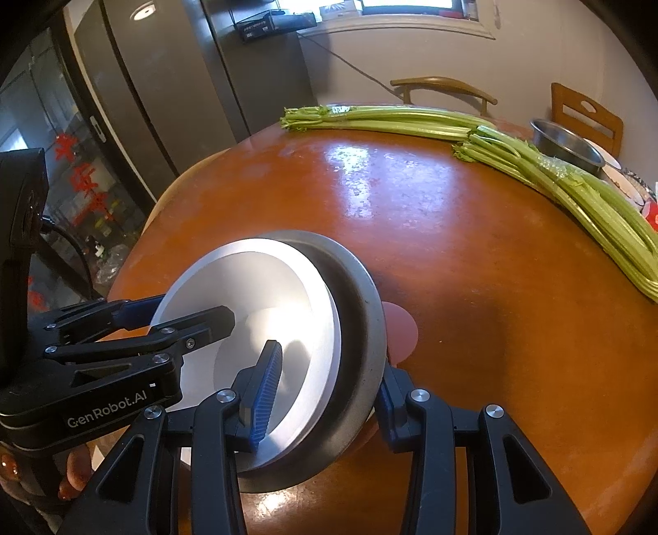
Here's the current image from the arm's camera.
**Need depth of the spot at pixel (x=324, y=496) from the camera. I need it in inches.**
5.0 in

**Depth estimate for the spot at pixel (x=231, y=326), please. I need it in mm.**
141 mm

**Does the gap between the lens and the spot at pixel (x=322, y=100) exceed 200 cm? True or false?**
false

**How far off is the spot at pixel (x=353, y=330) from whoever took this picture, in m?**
0.100 m

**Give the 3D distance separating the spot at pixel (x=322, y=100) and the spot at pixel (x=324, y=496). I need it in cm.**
149.4 cm

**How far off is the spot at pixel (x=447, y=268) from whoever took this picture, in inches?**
8.4 in

